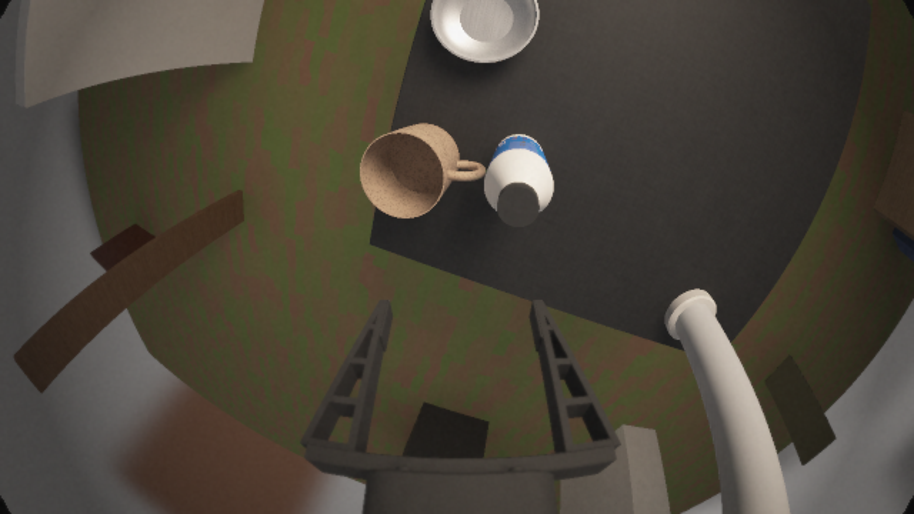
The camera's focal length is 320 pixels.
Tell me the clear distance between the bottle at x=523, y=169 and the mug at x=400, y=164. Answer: 6 mm
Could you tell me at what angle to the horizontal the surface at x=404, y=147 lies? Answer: 0°
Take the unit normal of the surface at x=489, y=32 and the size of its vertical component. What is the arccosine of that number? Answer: 0°
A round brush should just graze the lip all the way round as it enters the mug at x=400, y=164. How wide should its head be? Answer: 88 mm
